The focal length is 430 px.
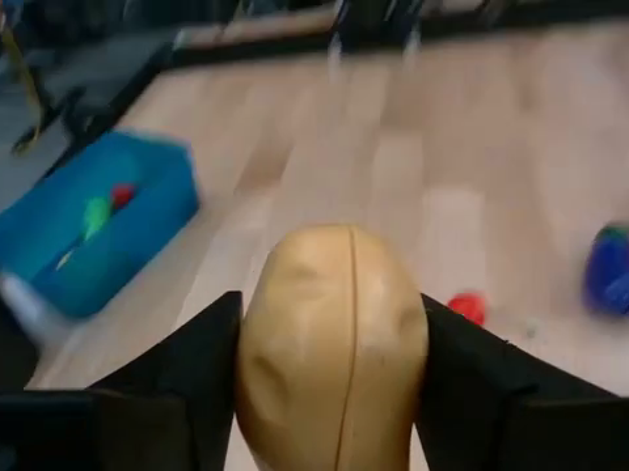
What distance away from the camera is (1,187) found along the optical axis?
2.223 m

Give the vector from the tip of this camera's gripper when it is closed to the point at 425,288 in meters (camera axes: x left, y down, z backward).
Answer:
(-0.080, 0.019, -0.211)

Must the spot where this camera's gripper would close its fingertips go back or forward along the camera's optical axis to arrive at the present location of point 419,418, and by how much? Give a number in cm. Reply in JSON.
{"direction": "back", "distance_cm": 2.3}

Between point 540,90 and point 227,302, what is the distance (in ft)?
1.609

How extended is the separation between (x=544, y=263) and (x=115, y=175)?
41.8 centimetres

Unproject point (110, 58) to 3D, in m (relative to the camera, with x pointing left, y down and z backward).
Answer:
(1.636, -1.424, -3.268)

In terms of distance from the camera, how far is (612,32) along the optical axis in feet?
1.757

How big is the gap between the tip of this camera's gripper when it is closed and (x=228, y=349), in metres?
0.034

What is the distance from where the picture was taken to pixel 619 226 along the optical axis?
11.89 inches

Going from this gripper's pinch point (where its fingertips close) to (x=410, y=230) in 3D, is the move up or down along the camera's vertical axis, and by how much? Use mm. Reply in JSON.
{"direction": "up", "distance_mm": 24}

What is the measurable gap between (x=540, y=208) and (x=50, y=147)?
280.6 cm

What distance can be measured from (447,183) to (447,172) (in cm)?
1.7

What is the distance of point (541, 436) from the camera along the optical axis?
0.179 feet

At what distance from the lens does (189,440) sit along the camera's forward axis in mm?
61

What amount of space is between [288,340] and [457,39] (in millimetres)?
622

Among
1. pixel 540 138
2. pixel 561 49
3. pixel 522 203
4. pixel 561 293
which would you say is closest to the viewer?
pixel 561 293

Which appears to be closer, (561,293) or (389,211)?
(561,293)

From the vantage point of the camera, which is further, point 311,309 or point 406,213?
point 406,213

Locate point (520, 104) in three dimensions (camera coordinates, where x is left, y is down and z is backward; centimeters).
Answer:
(-21.6, -13.9, -46.5)

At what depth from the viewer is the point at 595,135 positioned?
0.410 metres

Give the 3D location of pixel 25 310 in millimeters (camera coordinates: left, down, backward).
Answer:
(265, 69, -364)

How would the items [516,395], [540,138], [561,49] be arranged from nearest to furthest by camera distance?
1. [516,395]
2. [540,138]
3. [561,49]

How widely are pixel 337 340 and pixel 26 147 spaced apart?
10.151ft

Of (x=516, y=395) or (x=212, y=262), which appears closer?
(x=516, y=395)

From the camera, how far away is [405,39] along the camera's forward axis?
1.949 ft

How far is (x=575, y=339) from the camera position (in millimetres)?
278

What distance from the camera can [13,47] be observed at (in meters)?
2.095
